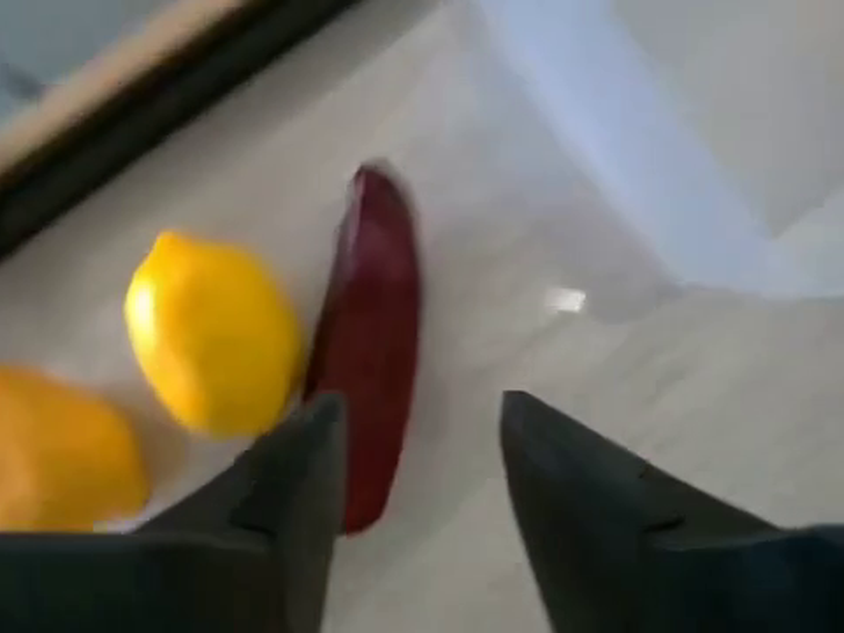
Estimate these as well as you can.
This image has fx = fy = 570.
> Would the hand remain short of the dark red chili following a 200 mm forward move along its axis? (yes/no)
No
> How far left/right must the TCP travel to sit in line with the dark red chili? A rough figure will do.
Left: 12 mm
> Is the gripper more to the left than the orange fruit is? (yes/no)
No
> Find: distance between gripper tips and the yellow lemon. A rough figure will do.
85 mm
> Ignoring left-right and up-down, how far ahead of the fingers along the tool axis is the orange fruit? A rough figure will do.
47 mm
